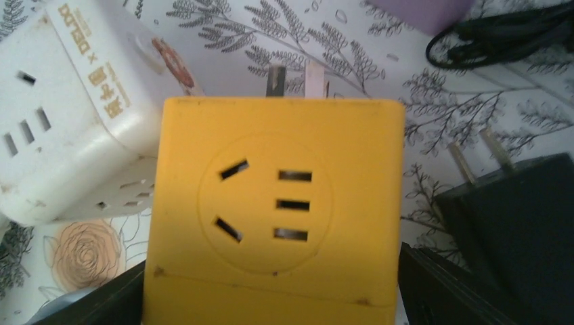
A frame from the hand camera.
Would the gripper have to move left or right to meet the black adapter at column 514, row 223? Right
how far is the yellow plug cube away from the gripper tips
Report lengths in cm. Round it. ~4 cm
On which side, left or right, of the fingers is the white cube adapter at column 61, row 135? Left
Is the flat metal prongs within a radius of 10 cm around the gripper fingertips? Yep
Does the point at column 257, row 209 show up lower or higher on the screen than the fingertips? Higher
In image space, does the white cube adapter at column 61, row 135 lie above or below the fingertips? Above
